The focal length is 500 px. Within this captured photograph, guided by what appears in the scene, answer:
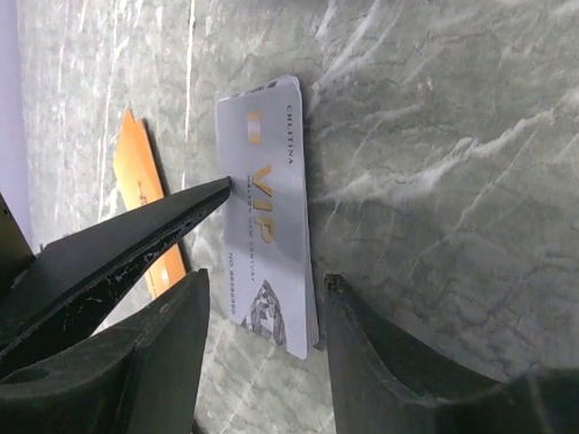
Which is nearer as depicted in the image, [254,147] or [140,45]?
[254,147]

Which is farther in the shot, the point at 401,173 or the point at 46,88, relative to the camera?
the point at 46,88

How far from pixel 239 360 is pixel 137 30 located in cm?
18.2

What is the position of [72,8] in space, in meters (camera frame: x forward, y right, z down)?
(0.378, -0.165, -0.158)

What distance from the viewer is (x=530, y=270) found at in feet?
0.332

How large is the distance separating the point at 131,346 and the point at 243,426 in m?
0.144

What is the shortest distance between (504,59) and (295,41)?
2.85 inches

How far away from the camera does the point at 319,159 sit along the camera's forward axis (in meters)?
0.154

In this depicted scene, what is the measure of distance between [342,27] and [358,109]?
0.024m

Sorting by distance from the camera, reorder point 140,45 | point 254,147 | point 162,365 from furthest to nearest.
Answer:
point 140,45 > point 254,147 > point 162,365

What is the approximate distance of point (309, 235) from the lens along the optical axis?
6.22 inches

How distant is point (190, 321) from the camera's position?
11.7 centimetres

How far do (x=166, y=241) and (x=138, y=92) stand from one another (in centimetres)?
14.5

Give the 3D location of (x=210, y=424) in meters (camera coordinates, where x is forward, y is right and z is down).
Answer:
(0.246, -0.039, 0.102)

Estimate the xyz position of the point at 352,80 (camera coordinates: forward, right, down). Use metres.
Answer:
(0.138, 0.017, -0.037)

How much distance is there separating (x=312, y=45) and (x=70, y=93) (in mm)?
328

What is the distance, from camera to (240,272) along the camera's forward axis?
7.57 inches

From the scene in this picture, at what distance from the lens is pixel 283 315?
171 millimetres

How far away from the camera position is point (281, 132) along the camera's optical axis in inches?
6.28

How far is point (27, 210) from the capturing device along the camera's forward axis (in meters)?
0.720

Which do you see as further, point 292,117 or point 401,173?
point 292,117

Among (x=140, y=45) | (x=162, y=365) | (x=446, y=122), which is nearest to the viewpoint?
(x=162, y=365)

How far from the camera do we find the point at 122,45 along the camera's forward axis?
29.2 cm
